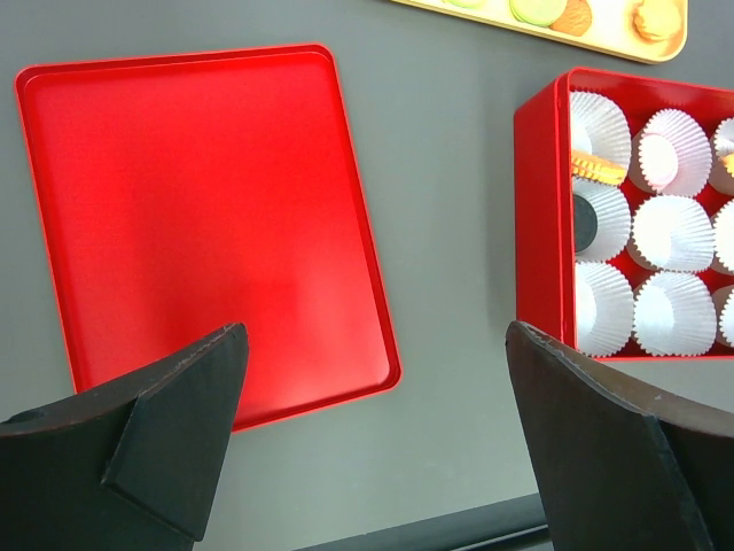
Comparing how far the point at x=669, y=138 and the point at x=265, y=74 are from the camera, the nearer is the point at x=265, y=74.
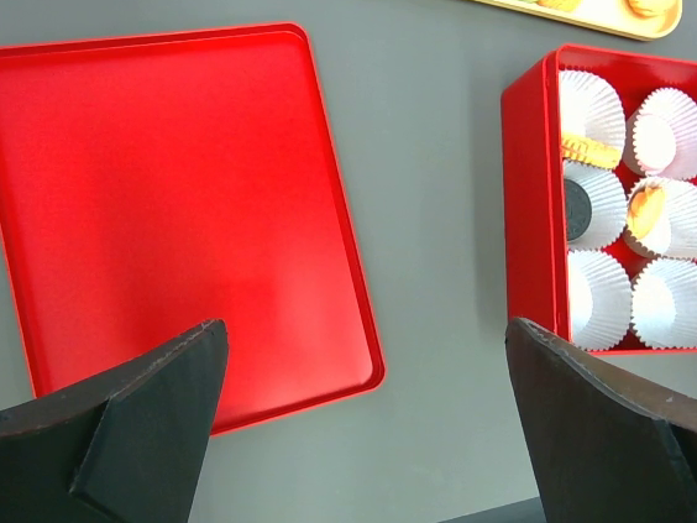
Comparing how far the point at x=582, y=409 and the point at x=359, y=438 are from the camera, the nearer is the point at x=582, y=409.
